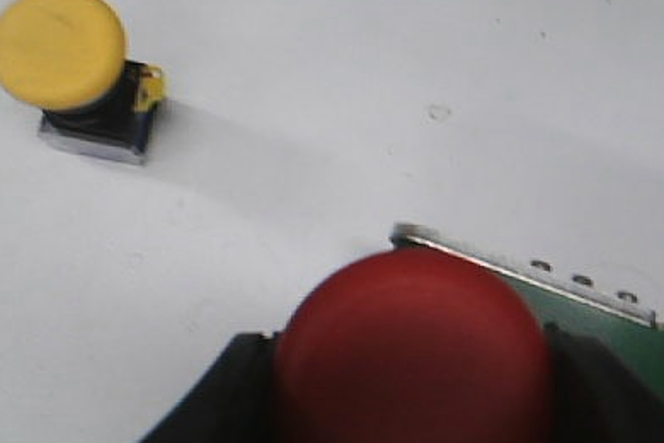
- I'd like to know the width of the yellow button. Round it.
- approximately 0.04m
